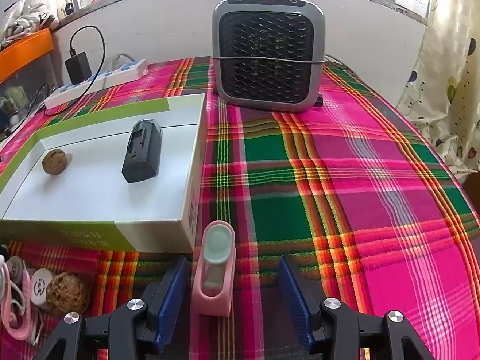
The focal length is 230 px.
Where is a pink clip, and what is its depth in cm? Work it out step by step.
Position in the image: (215, 269)
Opposite edges: (196, 265), (233, 270)
Span in the image = √((233 − 196)² + (270 − 265)²) = 37 px
Physical span ≈ 1.8 cm
Distance from the camera = focal length × physical span ÷ span in the image = 230 × 1.8 ÷ 37 = 11.2 cm
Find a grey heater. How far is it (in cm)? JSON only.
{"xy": [268, 41], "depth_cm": 17.0}
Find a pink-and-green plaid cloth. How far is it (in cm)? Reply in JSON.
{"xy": [339, 185], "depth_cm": 16.2}
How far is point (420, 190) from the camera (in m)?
0.155
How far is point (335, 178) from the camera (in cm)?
16.7
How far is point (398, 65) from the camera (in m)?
0.397
